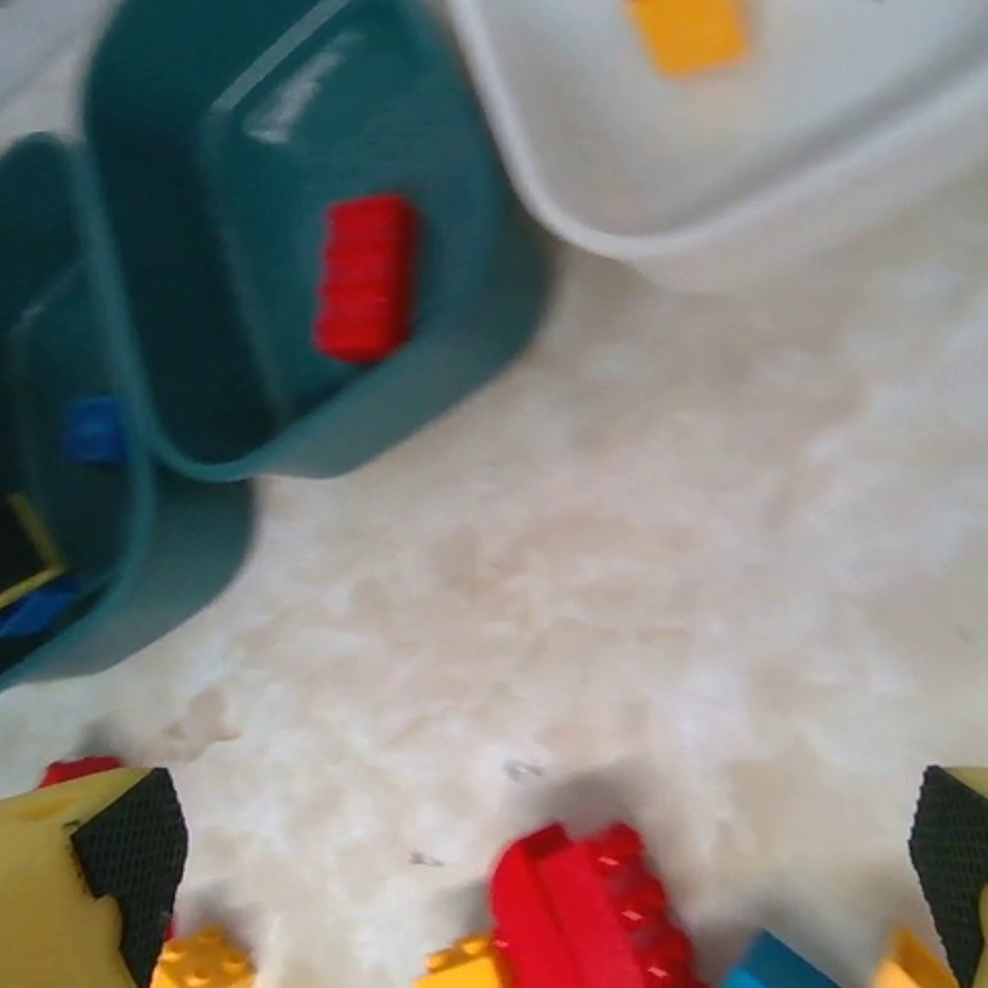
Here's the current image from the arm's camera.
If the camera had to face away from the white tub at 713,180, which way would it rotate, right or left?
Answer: left
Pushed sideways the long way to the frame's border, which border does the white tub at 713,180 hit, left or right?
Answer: left
